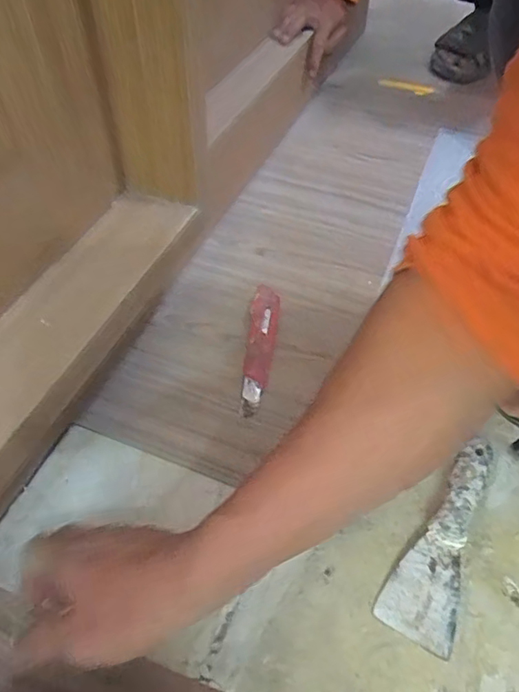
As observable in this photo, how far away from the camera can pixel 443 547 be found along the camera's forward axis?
416mm

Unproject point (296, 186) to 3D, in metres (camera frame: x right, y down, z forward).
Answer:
(0.056, -0.243, 0.754)

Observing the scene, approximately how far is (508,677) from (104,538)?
0.313 metres

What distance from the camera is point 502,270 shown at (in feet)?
0.762

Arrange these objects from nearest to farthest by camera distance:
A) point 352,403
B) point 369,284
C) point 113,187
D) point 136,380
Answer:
point 352,403
point 113,187
point 136,380
point 369,284

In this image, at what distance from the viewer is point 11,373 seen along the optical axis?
1.101 feet

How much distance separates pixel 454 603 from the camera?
1.296ft

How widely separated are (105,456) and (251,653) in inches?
8.40

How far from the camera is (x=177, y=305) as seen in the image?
599 millimetres

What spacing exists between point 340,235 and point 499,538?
0.416 m

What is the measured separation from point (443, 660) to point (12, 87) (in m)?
0.520

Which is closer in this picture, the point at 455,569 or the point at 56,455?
the point at 455,569

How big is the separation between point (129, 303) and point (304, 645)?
294 mm

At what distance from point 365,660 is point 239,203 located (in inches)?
22.84

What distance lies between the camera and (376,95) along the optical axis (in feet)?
3.166

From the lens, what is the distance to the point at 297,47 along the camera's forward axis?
779 millimetres

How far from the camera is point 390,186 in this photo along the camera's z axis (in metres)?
0.759

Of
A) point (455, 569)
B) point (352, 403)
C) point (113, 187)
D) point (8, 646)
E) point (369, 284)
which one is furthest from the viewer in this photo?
point (369, 284)

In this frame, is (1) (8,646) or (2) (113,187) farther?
(2) (113,187)

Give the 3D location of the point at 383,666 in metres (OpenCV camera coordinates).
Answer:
(0.092, 0.238, 0.368)

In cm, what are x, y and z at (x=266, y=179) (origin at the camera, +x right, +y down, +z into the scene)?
(1.0, -26.1, 77.4)

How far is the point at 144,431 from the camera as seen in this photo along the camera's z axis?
0.491 meters

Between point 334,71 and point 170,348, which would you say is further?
point 334,71
